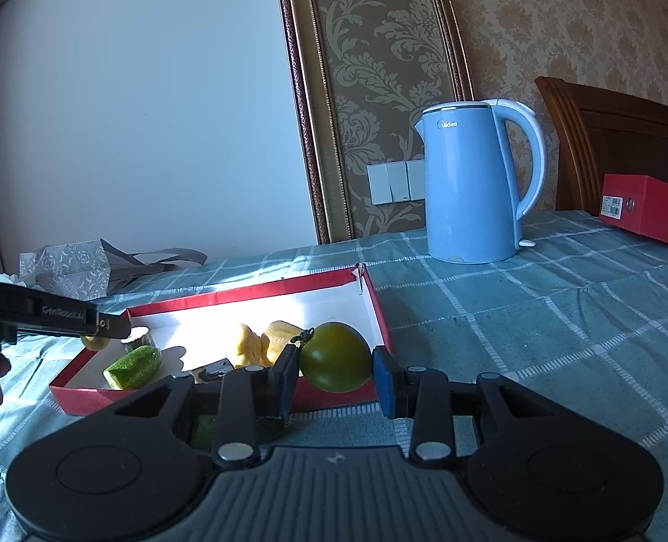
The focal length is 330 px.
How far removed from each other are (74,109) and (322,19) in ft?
2.554

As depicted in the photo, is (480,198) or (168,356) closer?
(168,356)

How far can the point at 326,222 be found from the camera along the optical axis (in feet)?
2.448

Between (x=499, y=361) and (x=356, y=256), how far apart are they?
37.0 cm

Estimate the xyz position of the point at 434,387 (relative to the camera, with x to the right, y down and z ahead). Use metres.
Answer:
(0.026, 0.031, 0.082)

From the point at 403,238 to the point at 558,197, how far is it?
0.503 m

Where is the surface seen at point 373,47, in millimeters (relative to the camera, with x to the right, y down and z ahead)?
(90, -509, 645)

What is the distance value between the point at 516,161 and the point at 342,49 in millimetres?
502

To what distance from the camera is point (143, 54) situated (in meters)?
0.673

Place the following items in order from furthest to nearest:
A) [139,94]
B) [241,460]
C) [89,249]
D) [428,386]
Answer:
[139,94] → [89,249] → [428,386] → [241,460]

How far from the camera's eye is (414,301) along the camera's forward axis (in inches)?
14.76

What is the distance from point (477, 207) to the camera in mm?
439

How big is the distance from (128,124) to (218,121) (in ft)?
0.928

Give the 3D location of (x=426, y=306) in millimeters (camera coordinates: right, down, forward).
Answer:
(100, 39, 357)

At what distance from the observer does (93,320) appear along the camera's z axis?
0.537 feet

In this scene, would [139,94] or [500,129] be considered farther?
[139,94]

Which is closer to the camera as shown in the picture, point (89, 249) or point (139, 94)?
point (89, 249)

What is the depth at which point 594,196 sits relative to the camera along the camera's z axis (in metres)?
0.645

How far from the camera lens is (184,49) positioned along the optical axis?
0.671 meters

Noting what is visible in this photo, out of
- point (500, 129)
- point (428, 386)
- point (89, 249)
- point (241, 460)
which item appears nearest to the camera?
point (241, 460)

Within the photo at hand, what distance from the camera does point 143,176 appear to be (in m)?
0.772

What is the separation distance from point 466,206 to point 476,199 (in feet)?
0.060

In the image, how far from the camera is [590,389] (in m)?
0.178
